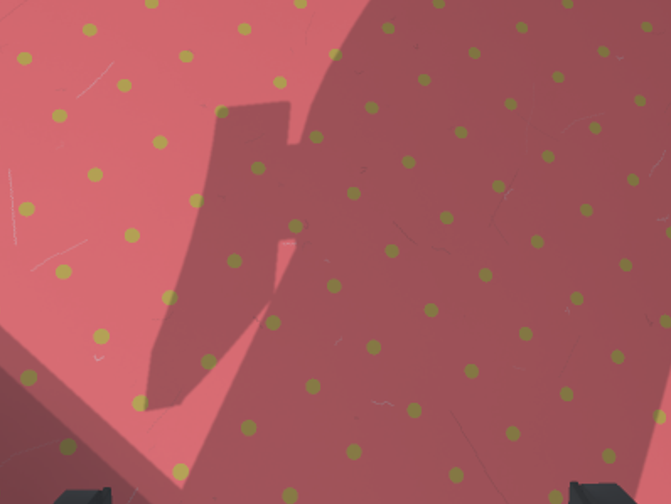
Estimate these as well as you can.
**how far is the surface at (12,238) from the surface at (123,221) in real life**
about 2.3 cm

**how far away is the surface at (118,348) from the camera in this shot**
about 15.8 cm

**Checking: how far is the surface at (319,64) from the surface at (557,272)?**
about 7.6 cm

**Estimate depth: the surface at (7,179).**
about 16.3 cm

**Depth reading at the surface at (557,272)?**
about 18.2 cm

